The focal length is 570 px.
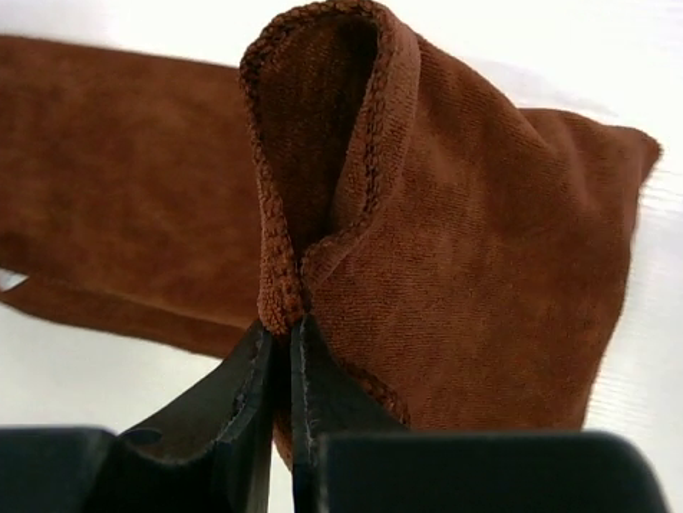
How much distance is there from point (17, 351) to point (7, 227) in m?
0.075

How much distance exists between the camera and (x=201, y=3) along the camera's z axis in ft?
0.922

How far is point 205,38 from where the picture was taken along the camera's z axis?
0.283 metres

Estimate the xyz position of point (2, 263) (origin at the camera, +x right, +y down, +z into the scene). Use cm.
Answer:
(-19.8, 0.4, 31.7)

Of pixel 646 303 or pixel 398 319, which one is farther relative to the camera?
pixel 646 303

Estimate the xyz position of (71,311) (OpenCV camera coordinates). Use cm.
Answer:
(-15.6, 3.1, 31.6)

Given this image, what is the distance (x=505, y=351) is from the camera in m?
0.253

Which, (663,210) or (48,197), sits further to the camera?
(48,197)

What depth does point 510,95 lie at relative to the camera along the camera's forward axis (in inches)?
10.59

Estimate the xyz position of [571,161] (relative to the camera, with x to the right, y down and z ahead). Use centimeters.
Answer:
(9.8, -4.1, 24.9)

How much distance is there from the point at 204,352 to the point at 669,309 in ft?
0.770

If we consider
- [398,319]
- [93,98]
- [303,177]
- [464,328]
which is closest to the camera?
[303,177]

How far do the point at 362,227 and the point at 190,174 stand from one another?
174 mm

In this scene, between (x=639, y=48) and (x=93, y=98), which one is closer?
(x=639, y=48)

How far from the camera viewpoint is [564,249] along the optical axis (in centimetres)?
25.8

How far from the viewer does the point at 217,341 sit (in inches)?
12.13

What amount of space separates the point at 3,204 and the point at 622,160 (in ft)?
1.055

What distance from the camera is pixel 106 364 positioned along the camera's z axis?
1.052 feet

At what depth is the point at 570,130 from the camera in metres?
0.257

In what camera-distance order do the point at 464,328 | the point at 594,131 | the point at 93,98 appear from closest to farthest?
the point at 464,328
the point at 594,131
the point at 93,98

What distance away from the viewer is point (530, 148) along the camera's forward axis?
0.234m

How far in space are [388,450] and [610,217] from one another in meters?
0.253
